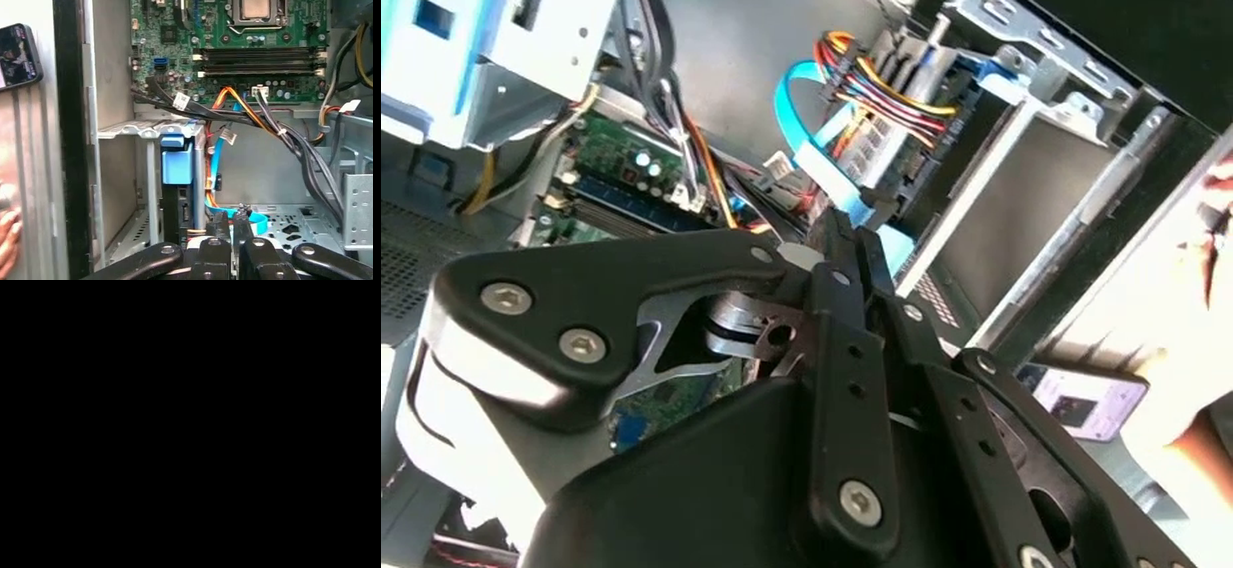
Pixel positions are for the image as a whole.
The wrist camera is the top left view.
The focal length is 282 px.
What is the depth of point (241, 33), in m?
0.35
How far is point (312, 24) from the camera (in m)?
0.34
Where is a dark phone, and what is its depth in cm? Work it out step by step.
Location: (11, 58)
Edges: (0, 28), (16, 87)
Size in pixels = √((16 - 0)² + (87 - 28)²) = 61 px
Real size ≈ 7.9 cm
Depth = focal length · real size / size in pixels = 282 · 7.9 / 61 = 36.5 cm
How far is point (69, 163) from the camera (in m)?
0.21
